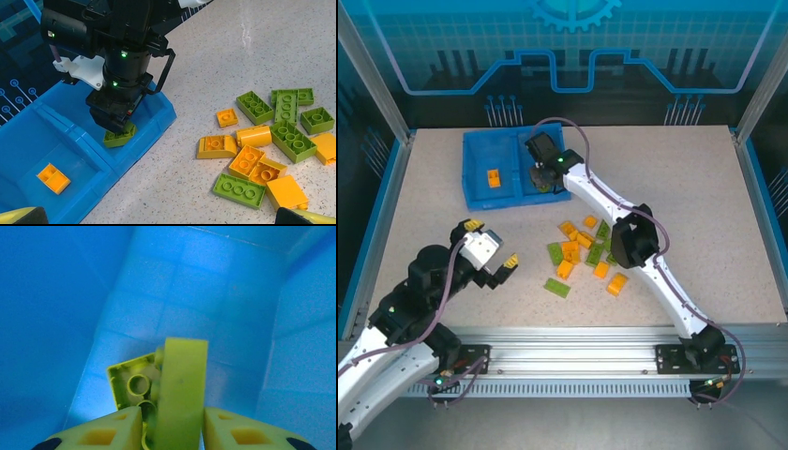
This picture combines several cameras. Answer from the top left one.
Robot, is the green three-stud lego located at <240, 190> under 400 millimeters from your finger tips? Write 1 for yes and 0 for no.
1
